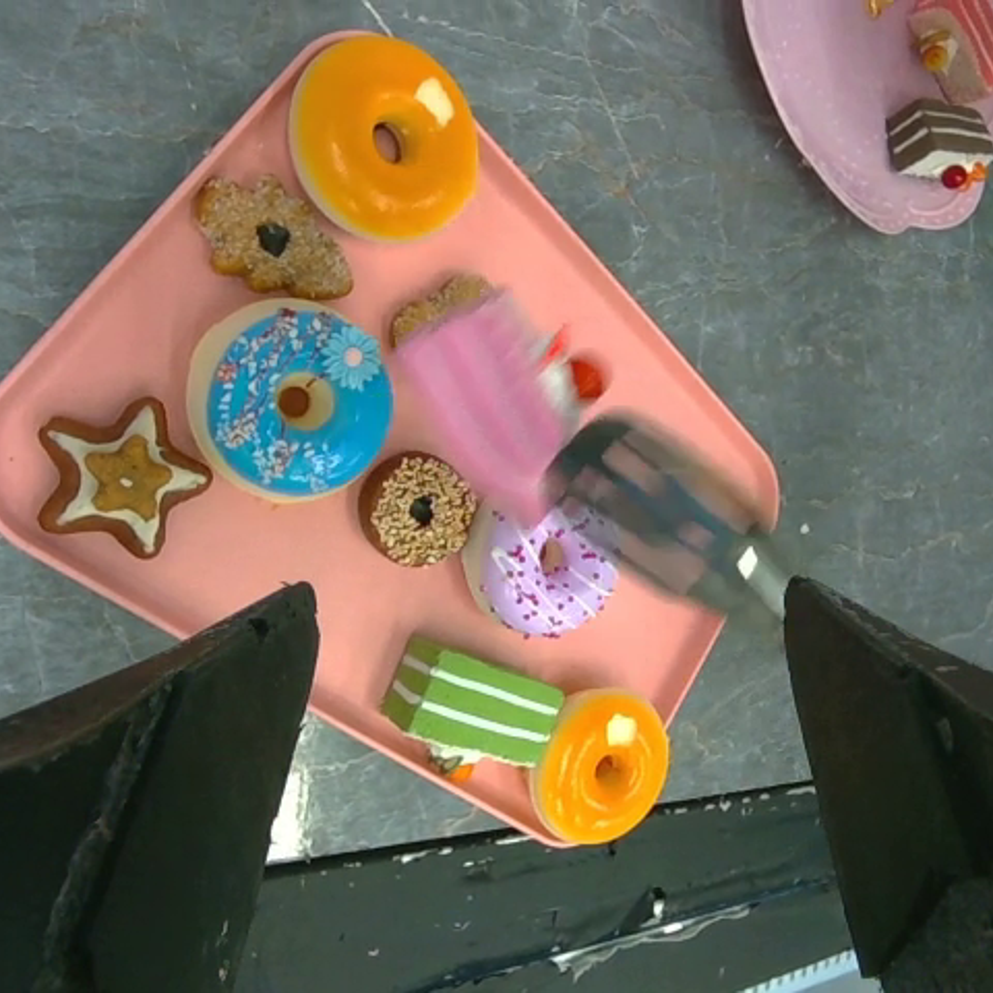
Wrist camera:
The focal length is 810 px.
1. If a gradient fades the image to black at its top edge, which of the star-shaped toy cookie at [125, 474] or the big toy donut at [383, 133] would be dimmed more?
The big toy donut.
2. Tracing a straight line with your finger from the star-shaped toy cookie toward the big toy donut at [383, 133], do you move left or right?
Right.
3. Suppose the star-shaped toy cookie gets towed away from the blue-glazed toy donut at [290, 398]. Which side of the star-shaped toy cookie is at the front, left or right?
Left.
